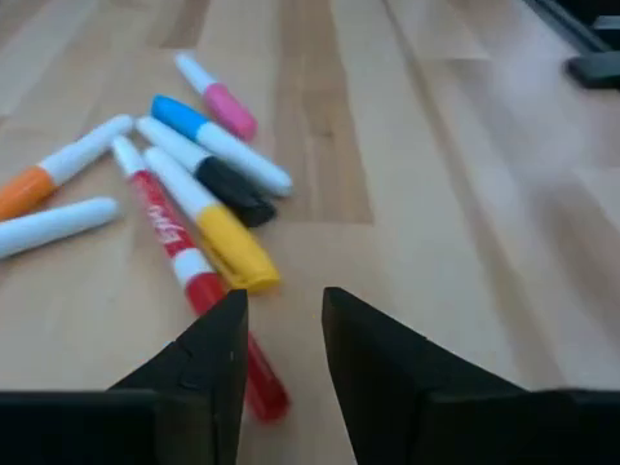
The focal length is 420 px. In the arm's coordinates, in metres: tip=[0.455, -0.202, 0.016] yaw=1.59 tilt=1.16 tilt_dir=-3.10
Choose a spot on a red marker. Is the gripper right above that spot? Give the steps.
Red marker: at (266, 395)
Going straight down, the gripper lands at: (288, 350)
Error right in the picture ≈ -0.007 m
Error up in the picture ≈ -0.017 m
Picture right, in the arm's axes = (cos(yaw), sin(yaw)) = (cos(1.59), sin(1.59)) = (-0.019, 1.000)
Picture up, in the arm's axes = (-sin(yaw), cos(yaw)) = (-1.000, -0.019)
Move = error right * picture right + error up * picture up = -0.007 * (-0.019, 1.000) + (-0.017) * (-1.000, -0.019) = (0.017, -0.007) m
Target = tip + move = (0.455, -0.202) + (0.017, -0.007) = (0.472, -0.209) m
Distance to move = sqrt(0.017^2 + (-0.007)^2) = 0.018 m
Lined up (within 0.02 m)? 0.018 < 0.02, so yes
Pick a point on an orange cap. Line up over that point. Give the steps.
Orange cap: at (31, 186)
Going straight down, the gripper lands at: (288, 350)
Error right in the picture ≈ -0.097 m
Error up in the picture ≈ 0.065 m
Picture right, in the arm's axes = (cos(yaw), sin(yaw)) = (cos(1.59), sin(1.59)) = (-0.019, 1.000)
Picture up, in the arm's axes = (-sin(yaw), cos(yaw)) = (-1.000, -0.019)
Move = error right * picture right + error up * picture up = -0.097 * (-0.019, 1.000) + 0.065 * (-1.000, -0.019) = (-0.063, -0.098) m
Target = tip + move = (0.455, -0.202) + (-0.063, -0.098) = (0.392, -0.300) m
Distance to move = sqrt((-0.063)^2 + (-0.098)^2) = 0.117 m
Already lined up (within 0.02 m)? 0.117 >= 0.02, so no
